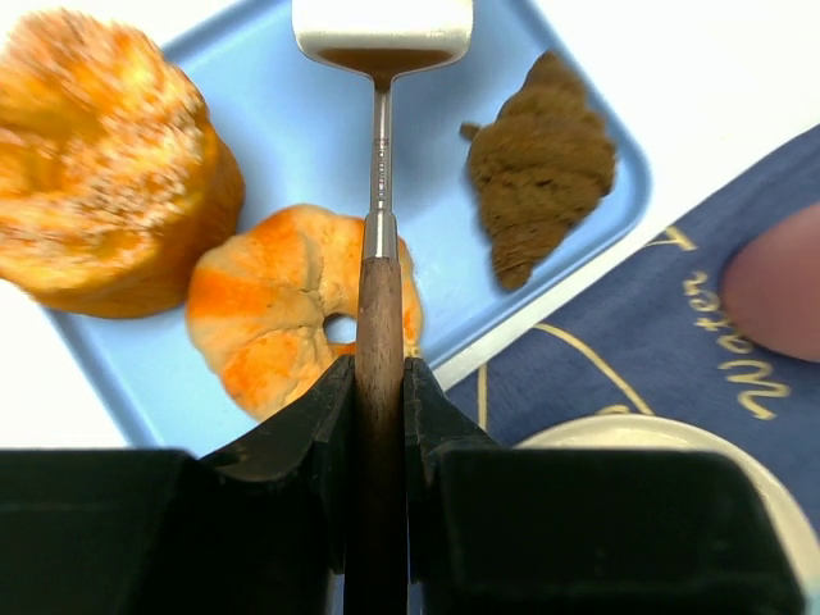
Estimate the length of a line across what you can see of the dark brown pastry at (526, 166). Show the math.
Real span ≈ 6.3 cm
Opposite edges: (490, 124), (576, 223)
Apparent span = √((576 - 490)² + (223 - 124)²) = 131 px
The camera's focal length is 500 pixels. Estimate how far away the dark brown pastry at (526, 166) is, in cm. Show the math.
Distance = focal length × real span / apparent span = 500 × 6.3 / 131 = 24.0 cm
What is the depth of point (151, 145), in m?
0.19
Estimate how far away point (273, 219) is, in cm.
23.4
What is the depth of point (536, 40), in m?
0.28
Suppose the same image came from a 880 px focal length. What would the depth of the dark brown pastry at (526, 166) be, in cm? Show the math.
Distance = focal length × real span / apparent span = 880 × 6.3 / 131 = 42.3 cm
